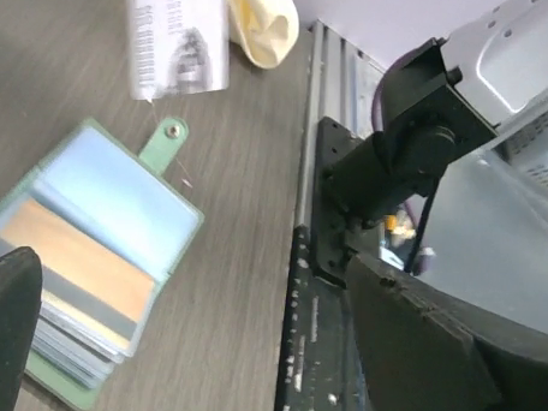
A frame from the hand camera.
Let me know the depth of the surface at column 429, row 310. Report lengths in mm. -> 101
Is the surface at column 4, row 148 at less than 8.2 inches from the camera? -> no
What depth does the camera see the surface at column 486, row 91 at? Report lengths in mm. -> 365
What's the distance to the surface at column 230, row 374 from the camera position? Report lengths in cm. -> 31.3
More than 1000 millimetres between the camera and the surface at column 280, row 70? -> no
